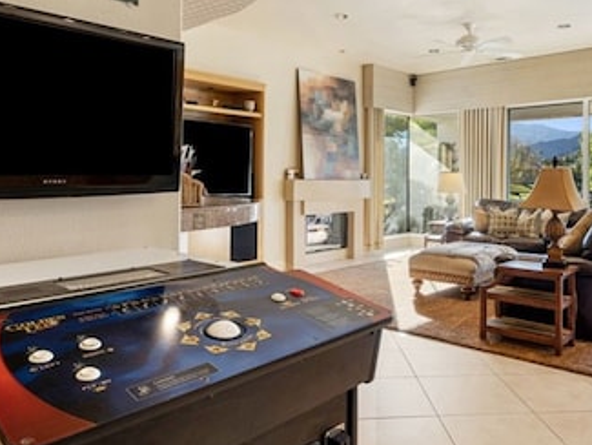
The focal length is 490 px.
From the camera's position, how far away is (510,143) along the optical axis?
7209 mm

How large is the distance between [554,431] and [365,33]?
4634 millimetres

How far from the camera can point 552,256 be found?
3.42 meters

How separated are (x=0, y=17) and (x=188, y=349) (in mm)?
952

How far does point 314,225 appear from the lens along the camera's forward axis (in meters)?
6.81

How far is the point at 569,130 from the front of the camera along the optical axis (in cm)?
658

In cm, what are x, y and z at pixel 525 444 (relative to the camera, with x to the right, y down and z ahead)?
(107, 102, 225)

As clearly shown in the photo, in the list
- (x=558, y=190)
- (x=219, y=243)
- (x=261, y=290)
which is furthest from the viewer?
(x=219, y=243)

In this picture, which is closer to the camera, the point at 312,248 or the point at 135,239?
the point at 135,239

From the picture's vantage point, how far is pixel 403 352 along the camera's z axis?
11.2 feet

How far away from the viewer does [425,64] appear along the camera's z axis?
7216 millimetres

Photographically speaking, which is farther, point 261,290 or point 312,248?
point 312,248

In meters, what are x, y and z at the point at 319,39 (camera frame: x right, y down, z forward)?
(0.31, -2.30, 5.89)

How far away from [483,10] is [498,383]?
143 inches

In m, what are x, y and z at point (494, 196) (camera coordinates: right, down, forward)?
(3.11, -0.42, 7.27)

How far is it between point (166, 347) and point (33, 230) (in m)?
0.77

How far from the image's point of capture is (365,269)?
6.41 m

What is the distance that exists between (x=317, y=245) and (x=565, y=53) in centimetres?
437

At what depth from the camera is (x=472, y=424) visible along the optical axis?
2449mm

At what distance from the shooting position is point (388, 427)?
2.46m

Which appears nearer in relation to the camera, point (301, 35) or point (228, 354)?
point (228, 354)

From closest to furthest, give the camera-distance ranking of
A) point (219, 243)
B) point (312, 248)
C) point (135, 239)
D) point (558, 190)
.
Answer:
point (135, 239) → point (558, 190) → point (219, 243) → point (312, 248)

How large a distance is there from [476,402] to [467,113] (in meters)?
5.79
